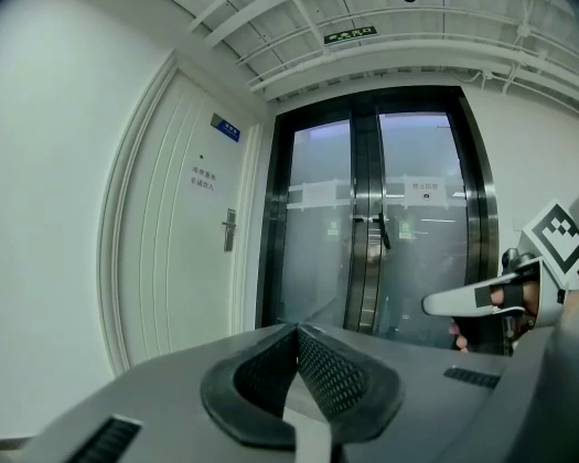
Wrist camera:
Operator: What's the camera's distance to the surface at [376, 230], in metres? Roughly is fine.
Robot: Roughly 1.16 metres from the viewpoint.
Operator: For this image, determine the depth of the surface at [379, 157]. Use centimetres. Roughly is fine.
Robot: Depth: 121 centimetres.
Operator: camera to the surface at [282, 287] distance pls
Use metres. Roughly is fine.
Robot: Approximately 1.54 metres.
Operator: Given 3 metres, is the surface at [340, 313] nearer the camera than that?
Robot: yep
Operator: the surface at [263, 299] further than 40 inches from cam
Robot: yep
